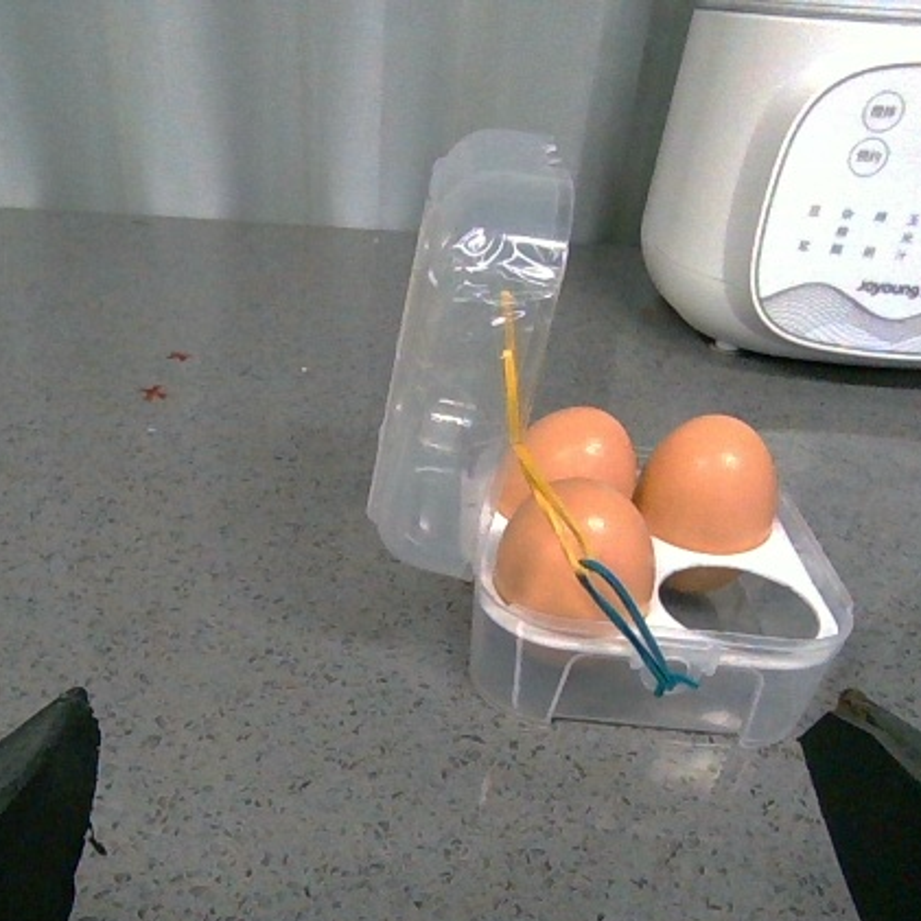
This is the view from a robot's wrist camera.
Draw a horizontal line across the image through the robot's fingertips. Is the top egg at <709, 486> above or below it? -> The top egg at <709, 486> appears above the robot's fingertips in the image.
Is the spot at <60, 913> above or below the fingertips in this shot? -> The spot at <60, 913> appears below the fingertips in the shot.
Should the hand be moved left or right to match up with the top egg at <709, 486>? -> I'd say right.
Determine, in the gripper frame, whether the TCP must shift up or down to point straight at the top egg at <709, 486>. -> Go down.
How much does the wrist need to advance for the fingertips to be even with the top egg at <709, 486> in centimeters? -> 14.6 cm in the pointing direction.
